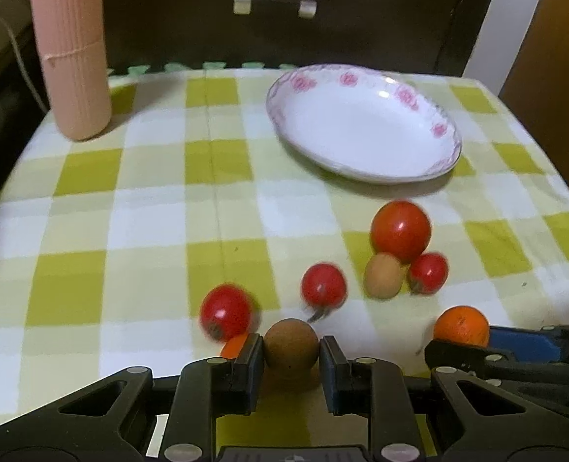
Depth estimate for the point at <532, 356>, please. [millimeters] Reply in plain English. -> 148 mm or so.
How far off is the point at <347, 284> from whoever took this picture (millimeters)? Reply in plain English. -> About 244 mm.
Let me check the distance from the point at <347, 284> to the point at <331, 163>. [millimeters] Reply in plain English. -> roughly 93 mm
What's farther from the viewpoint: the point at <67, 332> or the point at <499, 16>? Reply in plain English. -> The point at <499, 16> is the more distant one.
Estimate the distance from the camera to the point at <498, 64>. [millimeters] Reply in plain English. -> It's 851 mm away.
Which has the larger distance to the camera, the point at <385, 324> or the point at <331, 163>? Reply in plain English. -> The point at <331, 163>, by depth.
